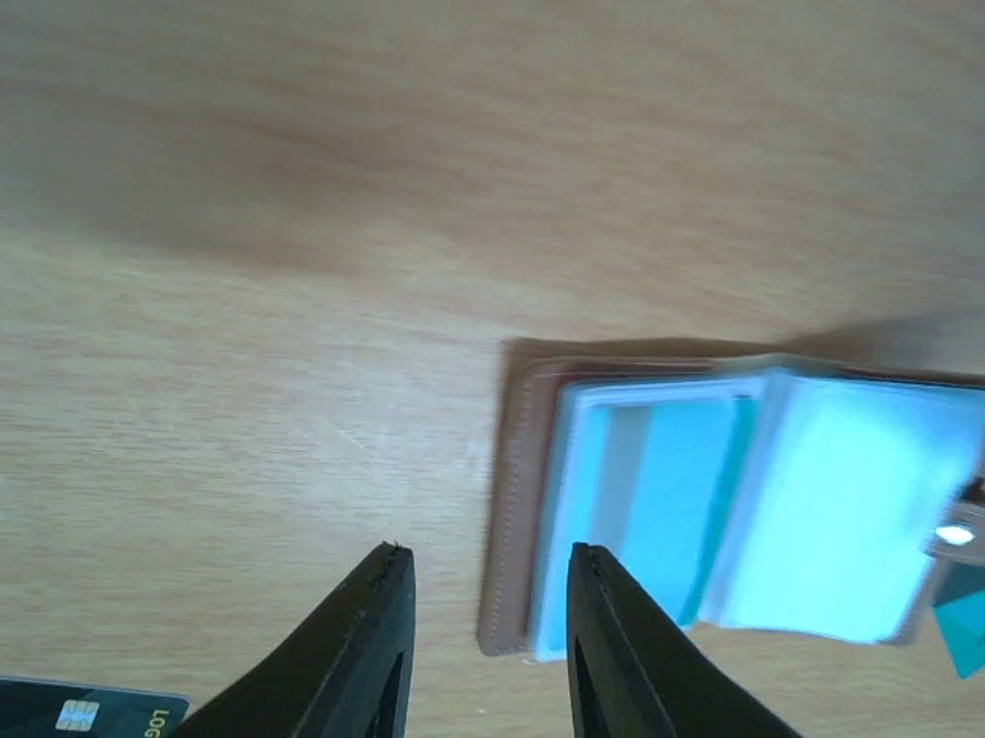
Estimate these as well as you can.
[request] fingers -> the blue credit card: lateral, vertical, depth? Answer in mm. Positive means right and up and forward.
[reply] (-123, -82, +32)
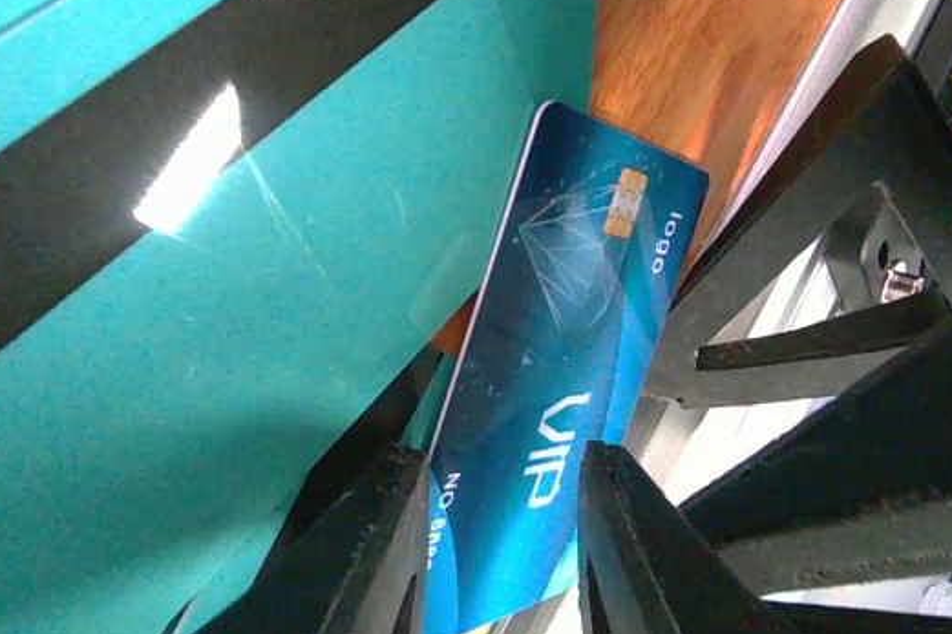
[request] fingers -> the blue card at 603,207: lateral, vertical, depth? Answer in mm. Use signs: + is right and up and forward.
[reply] (+15, +26, +33)
